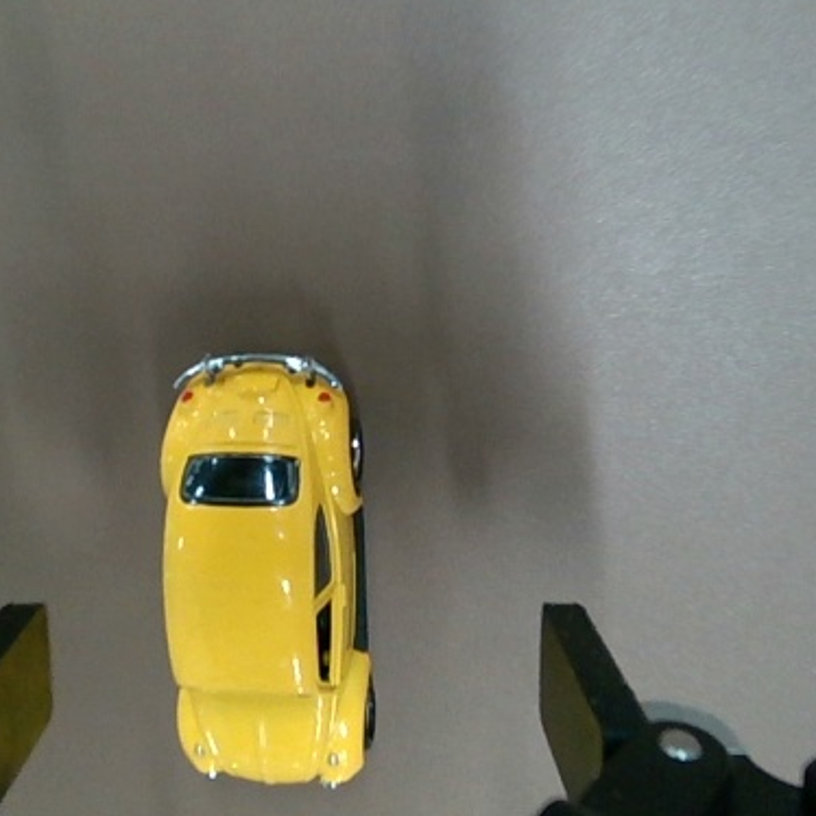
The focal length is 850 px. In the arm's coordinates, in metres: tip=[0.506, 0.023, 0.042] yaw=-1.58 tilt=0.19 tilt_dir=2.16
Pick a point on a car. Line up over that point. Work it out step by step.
Car: at (260, 579)
Going straight down, the gripper lands at: (314, 576)
Error right in the picture: about -0.012 m
Error up in the picture: about 0.000 m
Picture right, in the arm's axes = (cos(yaw), sin(yaw)) = (cos(-1.58), sin(-1.58)) = (-0.009, -1.000)
Picture up, in the arm's axes = (-sin(yaw), cos(yaw)) = (1.000, -0.009)
Move = error right * picture right + error up * picture up = -0.012 * (-0.009, -1.000) + 0.000 * (1.000, -0.009) = (0.000, 0.012) m
Target = tip + move = (0.506, 0.023) + (0.000, 0.012) = (0.506, 0.035) m
Distance to move = sqrt(0.000^2 + 0.012^2) = 0.012 m
Lined up to begin with (within 0.02 m)? 0.012 < 0.02, so yes
